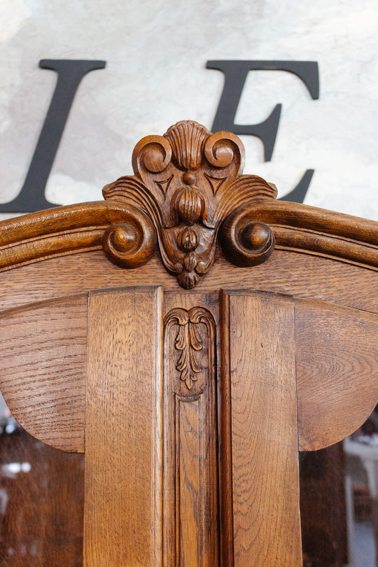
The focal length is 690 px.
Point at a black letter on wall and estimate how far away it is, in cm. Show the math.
Position in the image: (273, 120)
Edge pixels: (242, 61), (301, 201)
Apparent size = √((301 - 242)² + (201 - 61)²) = 152 px
Physical size ≈ 30.4 cm
Depth = focal length · physical size / apparent size = 690 · 30.4 / 152 = 138.0 cm
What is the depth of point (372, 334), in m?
0.815
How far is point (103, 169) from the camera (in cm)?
136.9
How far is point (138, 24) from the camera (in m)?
1.435
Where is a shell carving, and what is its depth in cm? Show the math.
Position in the image: (194, 196)
Edge pixels: (156, 136), (243, 264)
Apparent size = √((243 - 156)² + (264 - 136)²) = 155 px
Physical size ≈ 17.9 cm
Depth = focal length · physical size / apparent size = 690 · 17.9 / 155 = 79.7 cm
